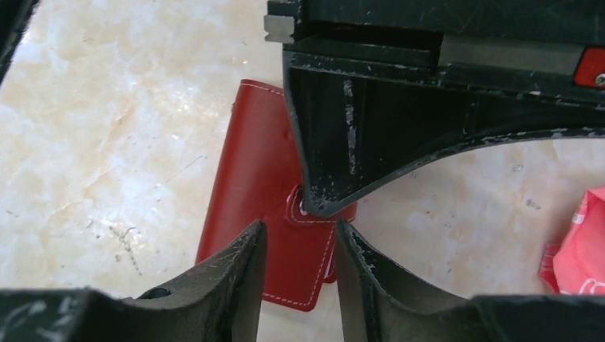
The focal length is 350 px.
> what is distance of pixel (241,90) to the camera
[a] 34.4 centimeters
[b] 9.5 centimeters
[c] 65.5 centimeters
[d] 18.0 centimeters
d
> What's the depth to pixel (122,53)?
[a] 19.5 centimeters
[b] 30.8 centimeters
a
> From the camera, how far is pixel (582,76)?
[a] 15.8 centimeters
[b] 3.5 centimeters
[c] 7.4 centimeters
c
> how far between pixel (350,114) and pixel (73,100)
[a] 11.0 centimeters
[b] 16.0 centimeters
[c] 23.2 centimeters
b
> Estimate, in the real 3D scene, the distance from pixel (241,90) to pixel (582,76).
[a] 21.2 centimeters
[b] 14.3 centimeters
[c] 31.5 centimeters
b
